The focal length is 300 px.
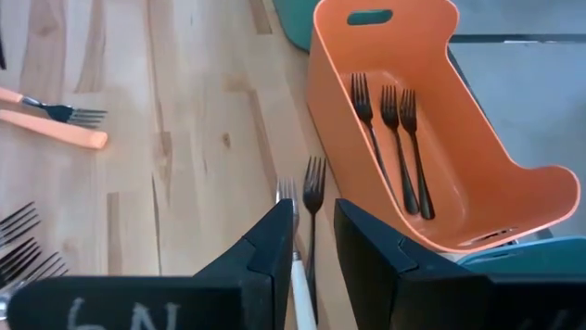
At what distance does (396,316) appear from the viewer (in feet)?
0.20

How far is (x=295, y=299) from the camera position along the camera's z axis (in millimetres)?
286

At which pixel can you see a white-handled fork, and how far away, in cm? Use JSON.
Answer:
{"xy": [301, 289], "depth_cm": 29.1}

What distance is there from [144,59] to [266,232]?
37.8 centimetres

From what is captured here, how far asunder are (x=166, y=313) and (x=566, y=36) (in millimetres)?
2954

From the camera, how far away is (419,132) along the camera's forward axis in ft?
1.31

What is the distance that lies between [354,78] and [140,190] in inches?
11.68

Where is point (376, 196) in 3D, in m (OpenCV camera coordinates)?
(0.068, 0.026, 0.245)

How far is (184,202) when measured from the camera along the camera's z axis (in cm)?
30.9

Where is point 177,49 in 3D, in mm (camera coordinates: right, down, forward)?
(-151, -151, 391)

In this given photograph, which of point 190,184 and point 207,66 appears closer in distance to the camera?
point 190,184

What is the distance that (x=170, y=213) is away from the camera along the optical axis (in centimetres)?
30.2

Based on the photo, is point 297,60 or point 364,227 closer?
point 364,227

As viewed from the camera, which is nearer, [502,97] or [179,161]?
[179,161]

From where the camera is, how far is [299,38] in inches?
16.03

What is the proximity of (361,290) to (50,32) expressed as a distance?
0.47 m

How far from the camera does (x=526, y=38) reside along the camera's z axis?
6.559 ft

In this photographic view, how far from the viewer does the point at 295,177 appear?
1.126ft
